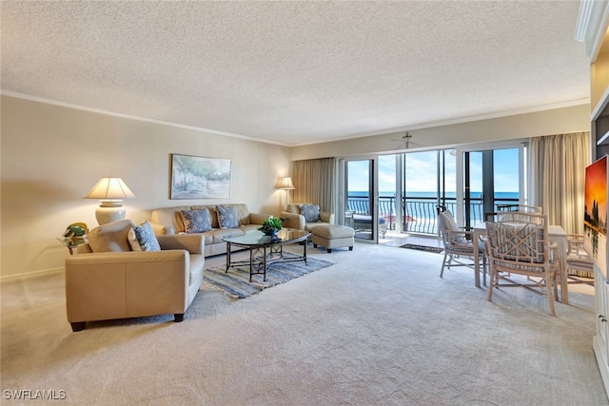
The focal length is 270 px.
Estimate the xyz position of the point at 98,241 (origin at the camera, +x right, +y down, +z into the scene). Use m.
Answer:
(-1.86, 0.34, 2.41)

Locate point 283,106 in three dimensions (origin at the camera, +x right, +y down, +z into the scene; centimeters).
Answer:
(-32, -144, 400)

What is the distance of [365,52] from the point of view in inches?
96.8

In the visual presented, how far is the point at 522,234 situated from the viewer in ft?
9.07

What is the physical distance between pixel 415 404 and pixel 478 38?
2735 millimetres

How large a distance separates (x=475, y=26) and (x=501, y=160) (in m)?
3.32

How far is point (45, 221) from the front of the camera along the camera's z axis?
3785mm

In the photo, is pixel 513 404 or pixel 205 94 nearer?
pixel 513 404

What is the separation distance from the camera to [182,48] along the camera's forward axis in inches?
94.1

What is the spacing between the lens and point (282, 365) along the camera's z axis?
183cm

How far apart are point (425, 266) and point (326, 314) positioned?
2363 millimetres

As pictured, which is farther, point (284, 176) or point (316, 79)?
point (284, 176)

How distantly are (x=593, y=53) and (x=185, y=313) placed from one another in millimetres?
3869

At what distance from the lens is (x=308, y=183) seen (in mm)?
7016

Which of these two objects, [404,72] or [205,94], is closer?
[404,72]

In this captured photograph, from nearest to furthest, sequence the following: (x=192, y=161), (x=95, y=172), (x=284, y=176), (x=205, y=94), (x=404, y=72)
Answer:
(x=404, y=72), (x=205, y=94), (x=95, y=172), (x=192, y=161), (x=284, y=176)

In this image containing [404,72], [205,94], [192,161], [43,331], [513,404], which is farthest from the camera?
[192,161]

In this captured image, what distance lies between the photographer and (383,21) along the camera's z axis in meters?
2.00

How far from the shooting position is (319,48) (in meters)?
2.39

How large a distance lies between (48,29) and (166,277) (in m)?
2.21

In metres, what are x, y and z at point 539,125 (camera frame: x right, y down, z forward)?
(3.54, -1.18, 4.03)

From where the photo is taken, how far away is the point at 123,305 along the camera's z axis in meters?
2.32

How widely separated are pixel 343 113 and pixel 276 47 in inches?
86.7
